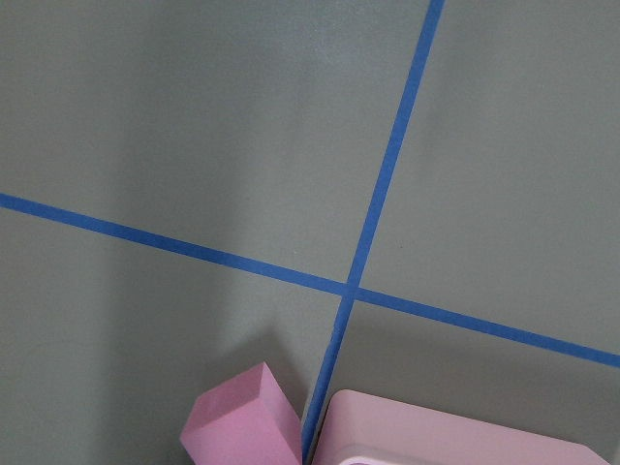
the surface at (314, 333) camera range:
0.350 metres
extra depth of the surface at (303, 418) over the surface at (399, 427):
0.051 metres
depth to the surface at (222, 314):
0.345 metres
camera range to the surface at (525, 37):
0.326 metres
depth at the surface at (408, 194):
0.338 metres
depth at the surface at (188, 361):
0.349 metres
